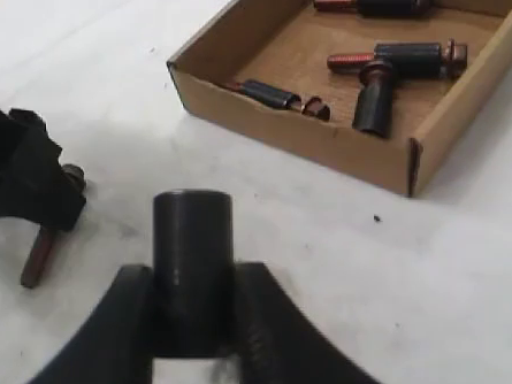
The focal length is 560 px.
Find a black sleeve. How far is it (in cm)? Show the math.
Position in the image: (192, 237)
Opposite edges: (193, 190), (193, 356)
Size in the image = 356 − 190 = 166 px
Physical size ≈ 3.3 cm
Distance = focal length × physical size / size in the image = 560 × 3.3 / 166 = 11.1 cm
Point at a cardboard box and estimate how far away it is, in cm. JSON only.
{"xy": [282, 123], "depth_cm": 29.3}
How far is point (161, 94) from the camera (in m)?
0.376
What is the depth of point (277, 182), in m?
0.297
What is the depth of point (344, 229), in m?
0.266
